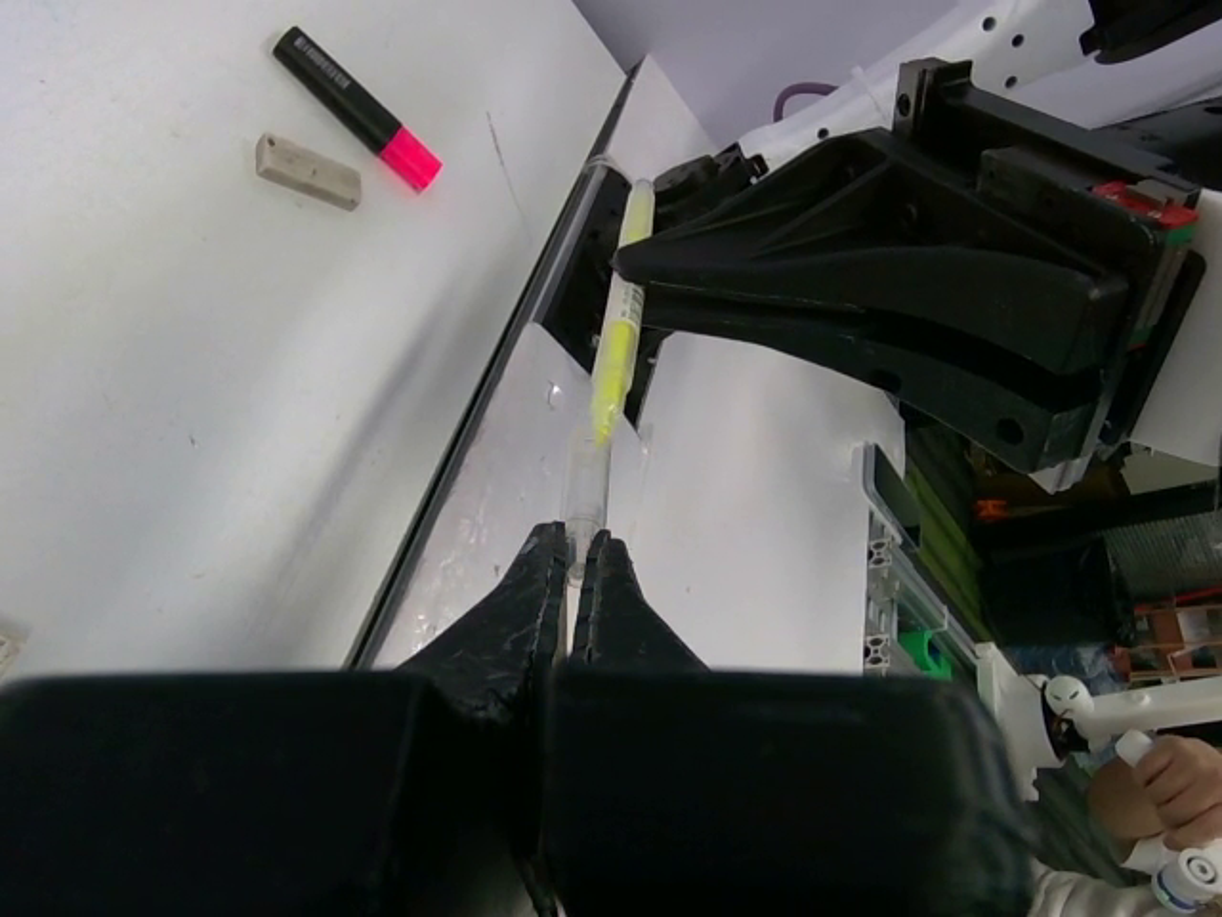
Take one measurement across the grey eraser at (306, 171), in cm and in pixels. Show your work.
Physical span ≈ 5.6 cm
Endpoints: (256, 151), (360, 193)
Span in the image = √((360 − 256)² + (193 − 151)²) = 112 px
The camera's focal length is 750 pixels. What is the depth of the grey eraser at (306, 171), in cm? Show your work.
Distance = focal length × physical span ÷ span in the image = 750 × 5.6 ÷ 112 = 37.5 cm
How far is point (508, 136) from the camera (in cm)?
54.4
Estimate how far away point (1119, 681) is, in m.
3.683
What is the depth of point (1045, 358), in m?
0.159
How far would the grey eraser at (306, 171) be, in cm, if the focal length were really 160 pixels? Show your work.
Distance = focal length × physical span ÷ span in the image = 160 × 5.6 ÷ 112 = 8.0 cm
